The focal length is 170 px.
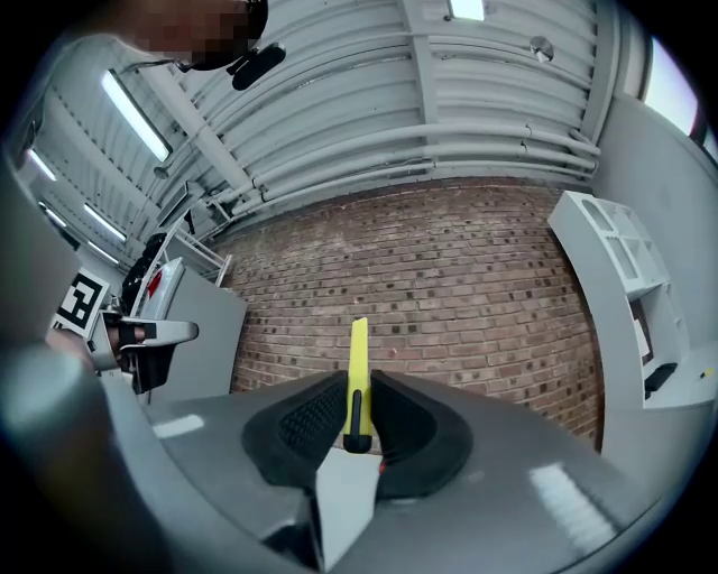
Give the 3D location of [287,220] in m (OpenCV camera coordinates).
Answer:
(-0.704, -0.646, 1.511)

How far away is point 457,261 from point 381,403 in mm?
972

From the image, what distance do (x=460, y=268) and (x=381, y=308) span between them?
49.1 cm

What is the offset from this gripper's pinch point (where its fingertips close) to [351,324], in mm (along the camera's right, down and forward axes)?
(-38, 147, 775)

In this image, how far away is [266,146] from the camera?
1.260 m

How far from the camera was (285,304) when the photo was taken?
105.9 cm

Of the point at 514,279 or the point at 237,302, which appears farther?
the point at 237,302

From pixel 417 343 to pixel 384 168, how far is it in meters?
1.298

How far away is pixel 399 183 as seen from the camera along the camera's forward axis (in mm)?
1327

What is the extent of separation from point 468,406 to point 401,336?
30.36 inches

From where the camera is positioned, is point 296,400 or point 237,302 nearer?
point 296,400

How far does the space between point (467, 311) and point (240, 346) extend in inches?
55.85

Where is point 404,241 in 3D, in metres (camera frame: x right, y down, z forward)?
(0.278, -0.285, 1.031)

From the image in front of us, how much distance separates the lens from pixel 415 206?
114.6cm

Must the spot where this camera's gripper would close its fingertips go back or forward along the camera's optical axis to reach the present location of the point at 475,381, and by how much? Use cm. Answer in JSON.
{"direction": "forward", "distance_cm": 50.0}

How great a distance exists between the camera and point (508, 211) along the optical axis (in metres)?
0.926

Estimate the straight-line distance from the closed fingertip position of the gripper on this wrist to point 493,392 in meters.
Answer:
0.851

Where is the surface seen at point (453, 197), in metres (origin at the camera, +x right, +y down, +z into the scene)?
(0.705, -0.672, 1.100)

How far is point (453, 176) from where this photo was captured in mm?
1210

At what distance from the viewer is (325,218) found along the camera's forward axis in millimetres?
1351

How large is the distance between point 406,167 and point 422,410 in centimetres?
151.0

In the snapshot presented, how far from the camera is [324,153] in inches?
41.96

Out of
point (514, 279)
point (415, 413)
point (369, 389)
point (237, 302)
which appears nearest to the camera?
point (415, 413)

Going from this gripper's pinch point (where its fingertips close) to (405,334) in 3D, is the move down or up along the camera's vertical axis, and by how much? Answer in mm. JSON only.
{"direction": "down", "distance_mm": 178}

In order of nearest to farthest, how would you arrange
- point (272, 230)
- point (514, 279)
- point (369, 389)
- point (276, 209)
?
point (369, 389)
point (514, 279)
point (272, 230)
point (276, 209)

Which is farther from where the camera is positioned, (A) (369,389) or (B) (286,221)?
(B) (286,221)

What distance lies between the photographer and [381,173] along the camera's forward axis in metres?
1.196
